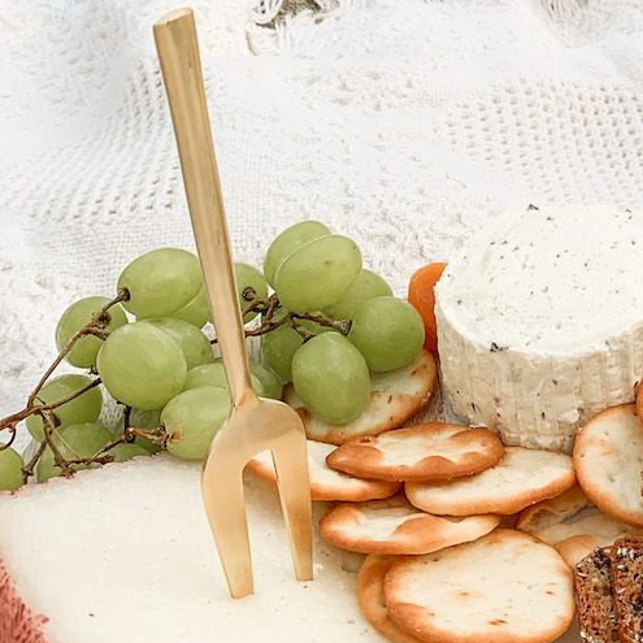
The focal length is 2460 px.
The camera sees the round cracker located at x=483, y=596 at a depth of 0.62 m.
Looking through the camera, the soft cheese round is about 0.69 m away.
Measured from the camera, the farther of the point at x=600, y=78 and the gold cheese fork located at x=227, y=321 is the point at x=600, y=78.
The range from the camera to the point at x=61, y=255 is 0.88 m.
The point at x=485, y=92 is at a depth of 0.98 m.
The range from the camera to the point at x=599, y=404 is 0.69 m.
